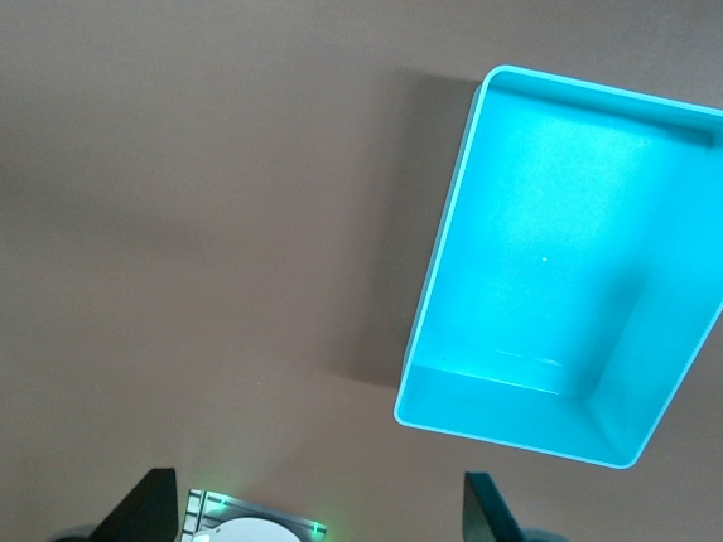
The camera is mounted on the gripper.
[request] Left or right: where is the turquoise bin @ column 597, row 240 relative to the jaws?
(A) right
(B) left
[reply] A
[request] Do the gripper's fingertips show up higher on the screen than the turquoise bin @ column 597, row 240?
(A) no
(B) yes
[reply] A
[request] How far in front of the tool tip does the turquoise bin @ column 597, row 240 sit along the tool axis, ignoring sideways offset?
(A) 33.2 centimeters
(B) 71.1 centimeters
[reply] A
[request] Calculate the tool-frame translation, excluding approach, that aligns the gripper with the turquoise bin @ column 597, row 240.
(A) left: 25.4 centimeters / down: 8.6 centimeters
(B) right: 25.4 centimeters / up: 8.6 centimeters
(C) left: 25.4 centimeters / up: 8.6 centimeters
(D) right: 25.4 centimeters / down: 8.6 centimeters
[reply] B
